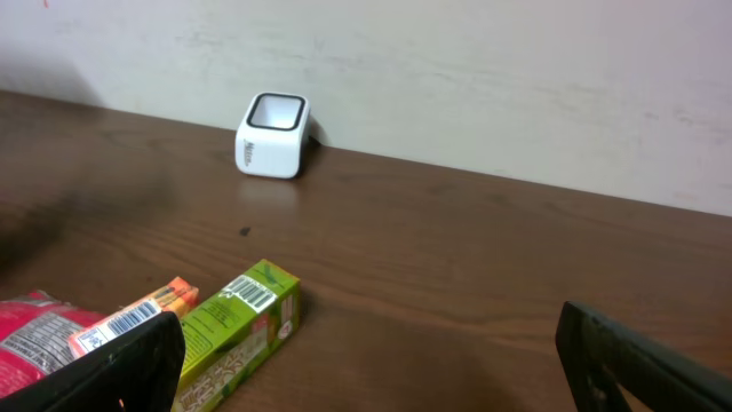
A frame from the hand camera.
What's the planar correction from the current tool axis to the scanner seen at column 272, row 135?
left by 4.6 inches, down by 1.8 inches
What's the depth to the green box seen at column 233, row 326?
8.6 inches
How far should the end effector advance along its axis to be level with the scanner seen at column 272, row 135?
15.6 inches
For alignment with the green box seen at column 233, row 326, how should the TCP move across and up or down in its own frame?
left by 3.0 inches, down by 3.4 inches
